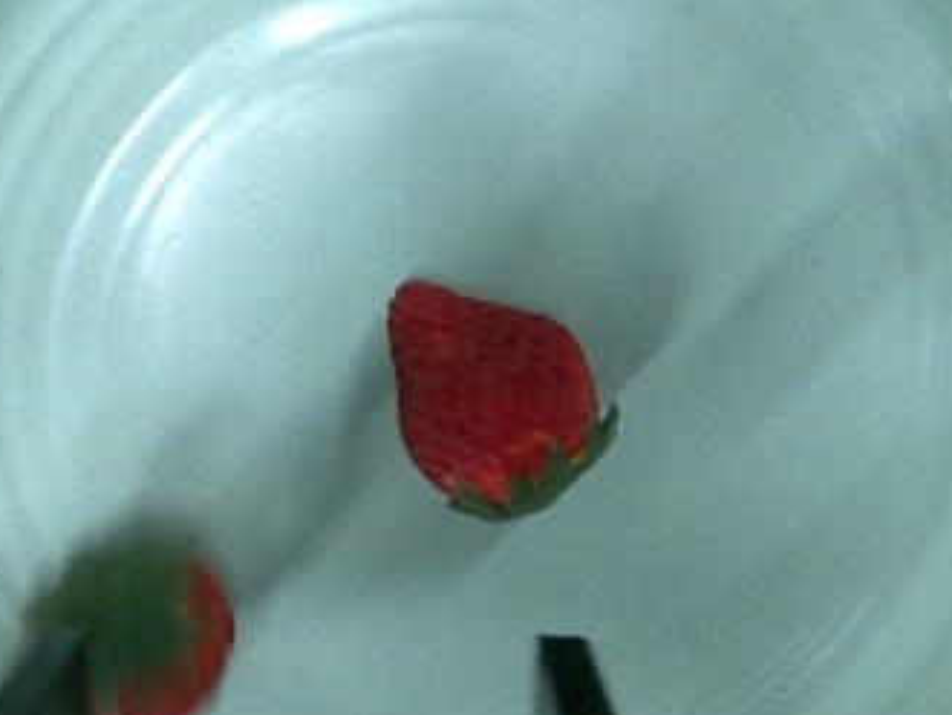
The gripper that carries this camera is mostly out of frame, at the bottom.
the strawberry @ (497, 387) approach depth from the fingertips:
0.5 centimeters
pre-approach TCP alignment for the plate @ (549, 12):
Right: 3.6 centimeters, up: 10.0 centimeters
the plate @ (549, 12) z distance from camera:
17.2 centimeters
